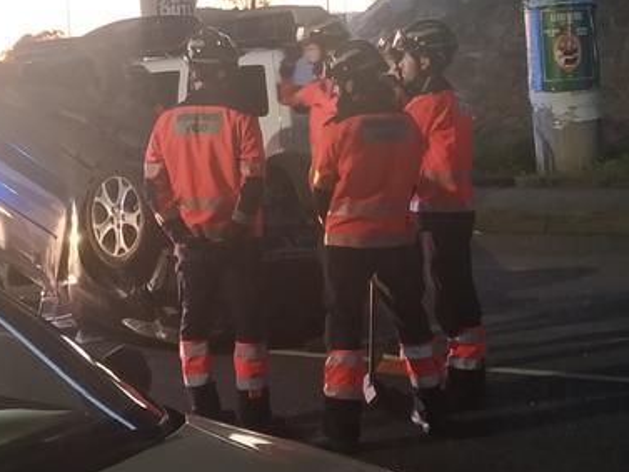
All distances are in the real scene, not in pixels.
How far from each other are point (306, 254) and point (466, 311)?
8.30 ft

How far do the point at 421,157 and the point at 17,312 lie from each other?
3438mm

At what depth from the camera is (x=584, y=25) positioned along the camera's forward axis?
2008cm

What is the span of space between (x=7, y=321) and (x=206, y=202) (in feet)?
10.2

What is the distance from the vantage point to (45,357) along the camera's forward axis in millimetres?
3789

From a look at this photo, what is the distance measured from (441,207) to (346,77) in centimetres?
98

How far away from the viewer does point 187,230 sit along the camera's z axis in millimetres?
7030

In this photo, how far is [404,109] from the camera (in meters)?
7.45

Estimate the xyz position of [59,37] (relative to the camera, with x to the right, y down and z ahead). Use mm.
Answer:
(-2182, -1695, 13324)

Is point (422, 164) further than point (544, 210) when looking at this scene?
No

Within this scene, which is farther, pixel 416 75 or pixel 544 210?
pixel 544 210

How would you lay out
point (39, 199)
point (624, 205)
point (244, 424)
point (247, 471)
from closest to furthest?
point (247, 471) → point (244, 424) → point (39, 199) → point (624, 205)

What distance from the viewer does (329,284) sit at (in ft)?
22.7

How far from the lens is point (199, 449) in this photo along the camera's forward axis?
3.45m

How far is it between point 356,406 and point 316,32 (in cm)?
418

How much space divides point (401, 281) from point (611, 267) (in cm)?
605

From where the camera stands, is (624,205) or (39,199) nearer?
(39,199)

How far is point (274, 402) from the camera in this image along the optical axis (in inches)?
324

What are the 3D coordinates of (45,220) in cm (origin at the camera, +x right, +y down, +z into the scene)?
(-173, -10, 1010)

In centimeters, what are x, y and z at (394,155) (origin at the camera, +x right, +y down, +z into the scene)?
(34, -35, 680)

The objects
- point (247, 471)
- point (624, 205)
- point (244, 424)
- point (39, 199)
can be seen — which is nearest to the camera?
point (247, 471)

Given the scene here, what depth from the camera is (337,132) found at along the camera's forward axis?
6.85 m

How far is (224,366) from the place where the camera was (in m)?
9.48
